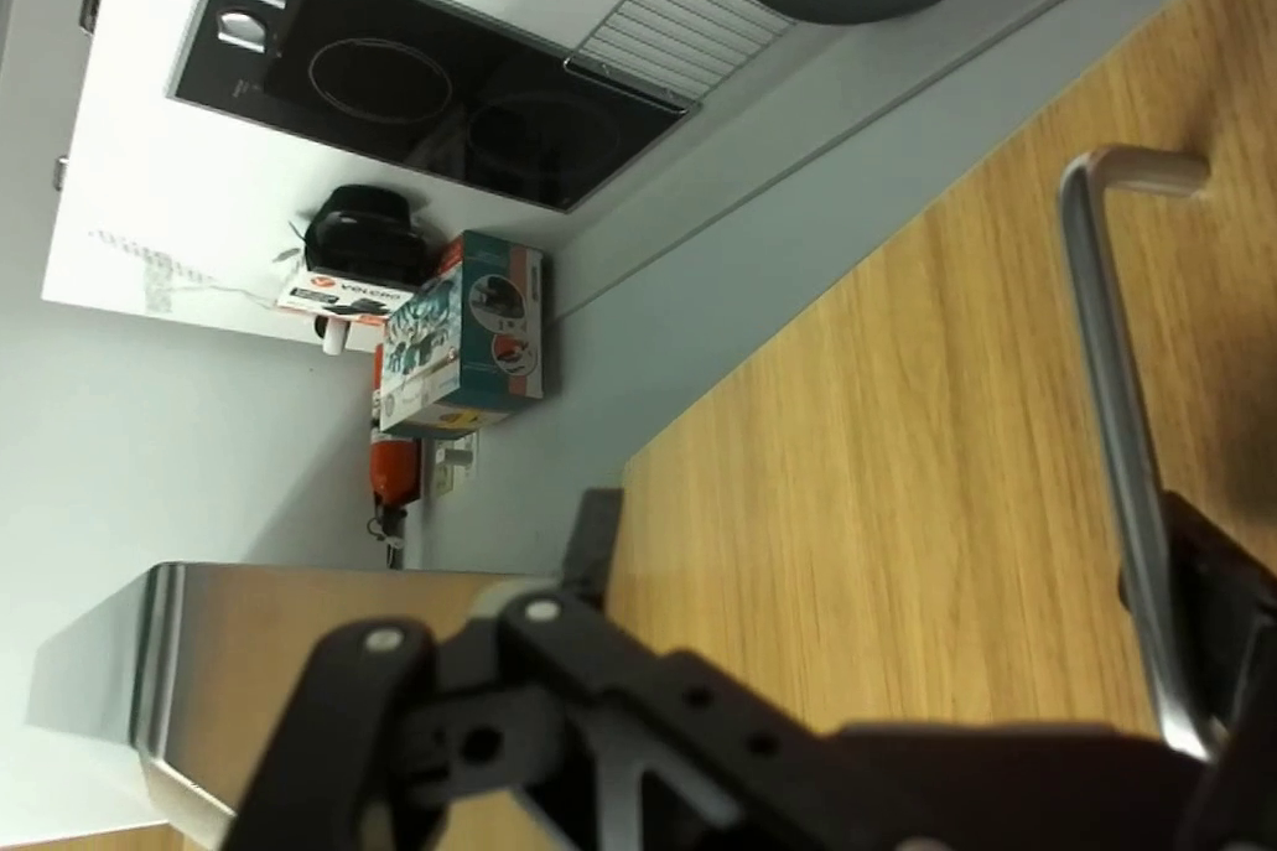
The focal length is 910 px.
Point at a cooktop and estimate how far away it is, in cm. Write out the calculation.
Pixel: (333, 56)
Edge pixels: (198, 13), (647, 147)
Size in the image = √((647 − 198)² + (147 − 13)²) = 469 px
True size ≈ 49.6 cm
Distance = focal length × true size ÷ size in the image = 910 × 49.6 ÷ 469 = 96.2 cm
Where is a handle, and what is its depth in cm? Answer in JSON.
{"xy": [1182, 710], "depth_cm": 13.4}
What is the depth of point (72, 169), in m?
1.112
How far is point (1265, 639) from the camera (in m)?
0.117
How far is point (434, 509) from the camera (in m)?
1.645
